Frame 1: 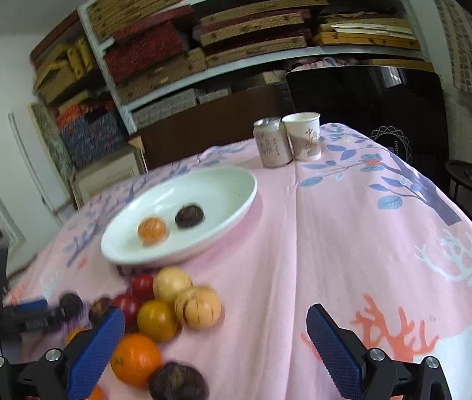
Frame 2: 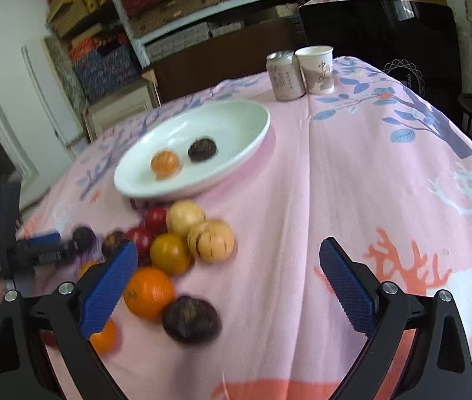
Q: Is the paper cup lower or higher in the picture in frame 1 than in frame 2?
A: Lower.
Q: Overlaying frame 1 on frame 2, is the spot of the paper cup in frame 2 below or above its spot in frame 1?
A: Above.
